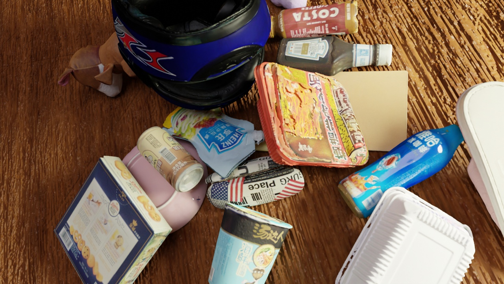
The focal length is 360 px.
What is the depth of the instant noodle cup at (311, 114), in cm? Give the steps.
Edges: (255, 67), (366, 162)
Physical size ≈ 22.4 cm
Apparent size = √((366 - 255)² + (162 - 67)²) = 146 px
Depth = focal length × physical size / apparent size = 360 × 22.4 / 146 = 55.2 cm
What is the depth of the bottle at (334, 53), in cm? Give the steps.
Edges: (277, 56), (391, 56)
Physical size ≈ 20.3 cm
Apparent size = 391 - 277 = 114 px
Depth = focal length × physical size / apparent size = 360 × 20.3 / 114 = 64.1 cm
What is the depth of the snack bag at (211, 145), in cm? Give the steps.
Edges: (178, 107), (243, 161)
Physical size ≈ 14.8 cm
Apparent size = √((243 - 178)² + (161 - 107)²) = 85 px
Depth = focal length × physical size / apparent size = 360 × 14.8 / 85 = 62.7 cm
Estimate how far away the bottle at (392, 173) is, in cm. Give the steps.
Edges: (346, 203), (460, 131)
Physical size ≈ 20.0 cm
Apparent size = √((460 - 346)² + (203 - 131)²) = 135 px
Depth = focal length × physical size / apparent size = 360 × 20.0 / 135 = 53.3 cm
